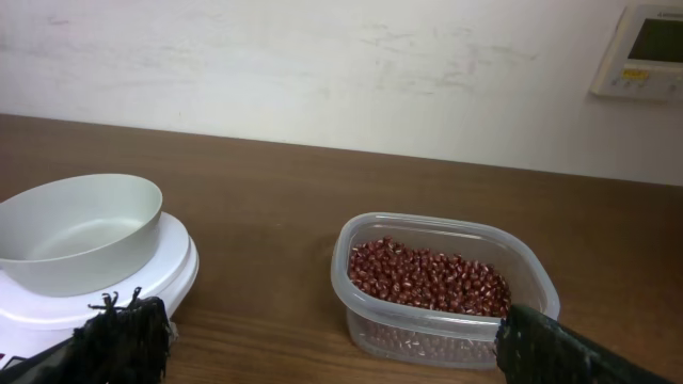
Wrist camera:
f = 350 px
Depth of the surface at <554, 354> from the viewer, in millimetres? 73mm.
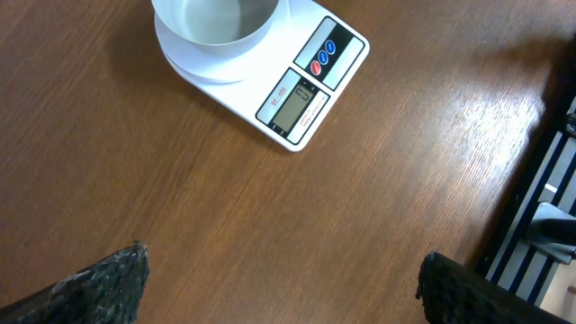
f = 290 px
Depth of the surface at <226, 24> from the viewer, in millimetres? 301mm.
